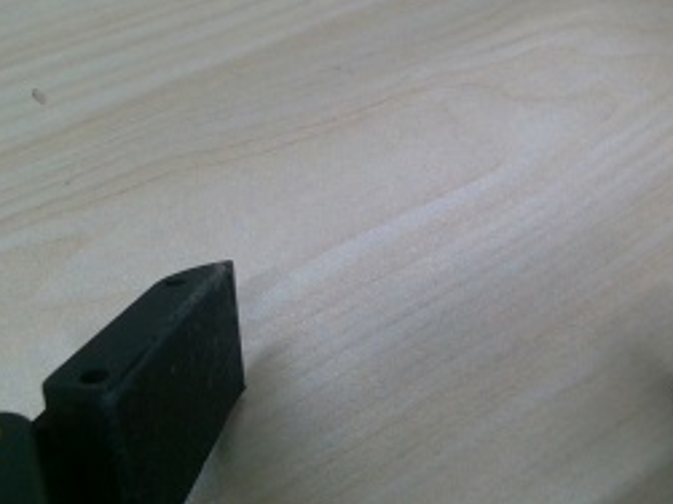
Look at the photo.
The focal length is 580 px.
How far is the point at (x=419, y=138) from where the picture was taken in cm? 13.0 centimeters.
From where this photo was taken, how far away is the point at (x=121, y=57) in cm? 15.3 centimeters.
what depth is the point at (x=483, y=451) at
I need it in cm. 9.4 centimeters.
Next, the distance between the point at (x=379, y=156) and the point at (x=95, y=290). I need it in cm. 6.3 centimeters.
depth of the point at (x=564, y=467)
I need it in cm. 9.1 centimeters.
